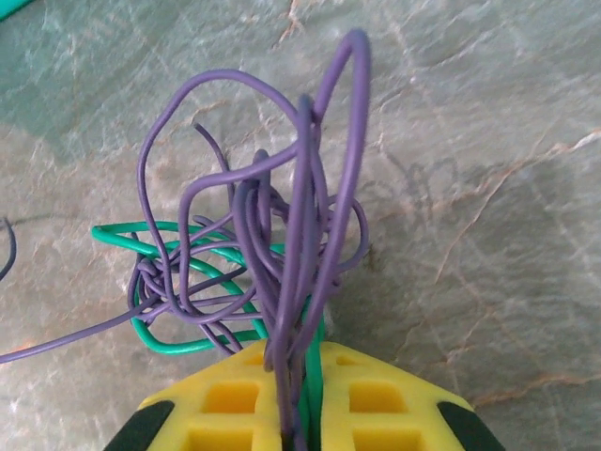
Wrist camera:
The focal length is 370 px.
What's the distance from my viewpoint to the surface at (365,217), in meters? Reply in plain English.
The estimated depth of the surface at (365,217) from the camera is 0.098 meters.
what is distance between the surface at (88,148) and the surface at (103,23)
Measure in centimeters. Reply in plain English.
The real-world distance between the surface at (88,148) and the surface at (103,23) is approximately 5.1 centimeters.
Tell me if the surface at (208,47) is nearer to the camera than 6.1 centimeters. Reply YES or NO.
NO.
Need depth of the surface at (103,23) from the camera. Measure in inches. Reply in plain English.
From the lens, the surface at (103,23) is about 5.8 inches away.
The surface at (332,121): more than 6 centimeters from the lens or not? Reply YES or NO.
YES.
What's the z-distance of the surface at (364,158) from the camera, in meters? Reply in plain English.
The camera is separated from the surface at (364,158) by 0.100 meters.
